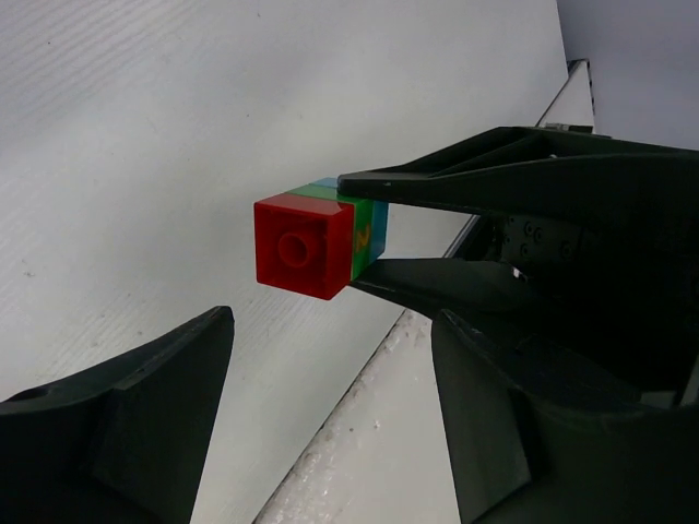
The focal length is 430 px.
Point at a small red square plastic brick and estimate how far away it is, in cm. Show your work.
Pixel: (301, 231)
Endpoints: (256, 243), (351, 248)
Size in the image = sqrt((351 - 256)^2 + (248 - 243)^2) = 95 px
Actual size ≈ 3.5 cm
Depth = focal length * actual size / size in the image = 430 * 3.5 / 95 = 15.8 cm
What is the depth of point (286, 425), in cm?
36.1
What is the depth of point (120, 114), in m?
0.23
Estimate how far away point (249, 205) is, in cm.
29.4
